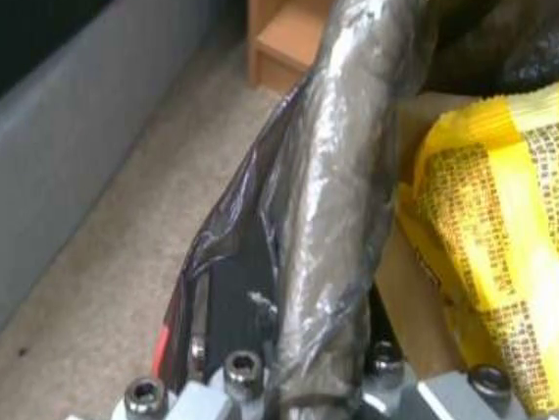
### How much farther into the scene does the point at 127,96 lie than the point at 515,363 in millimeters? Return JSON.
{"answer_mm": 432}

### Does the point at 440,418 appear closer to the camera than the point at 174,215 in this picture? Return JSON.
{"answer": true}

### I want the depth gap: how far behind the point at 541,382 is the point at 51,332 in millimeters? Return JSON.
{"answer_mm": 352}

